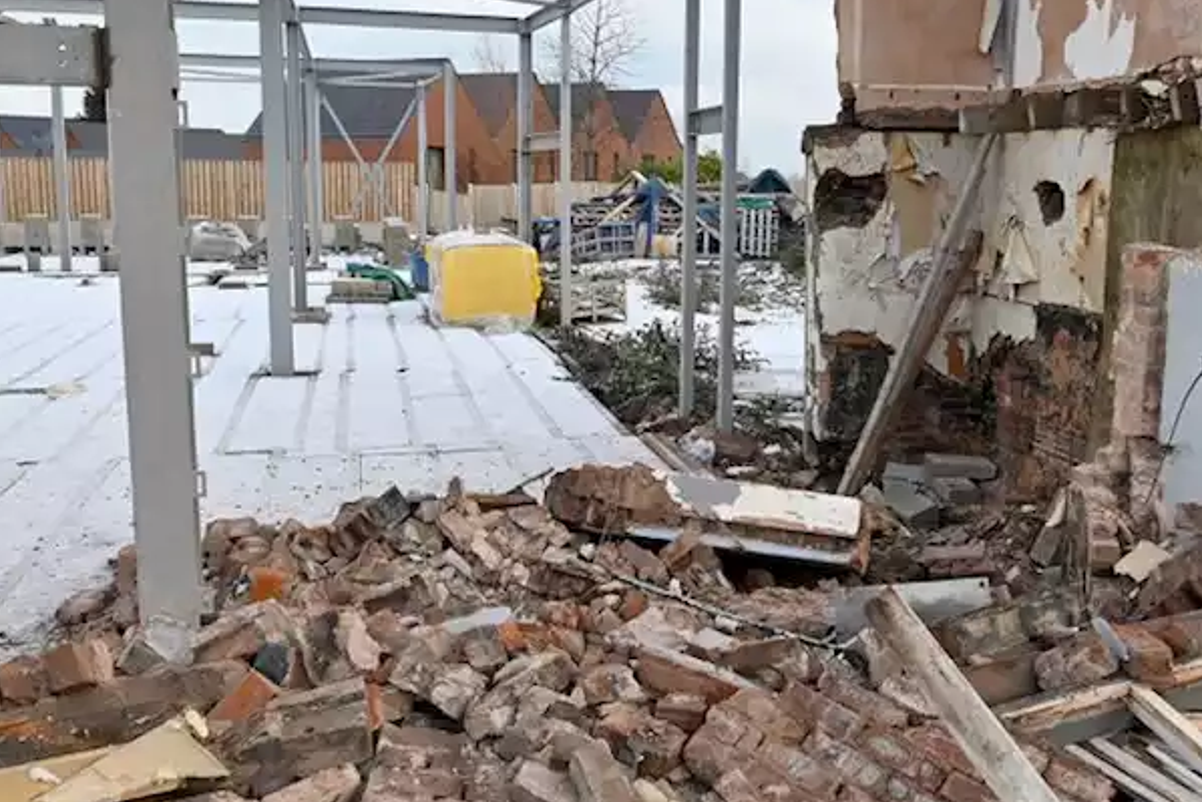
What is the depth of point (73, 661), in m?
3.346
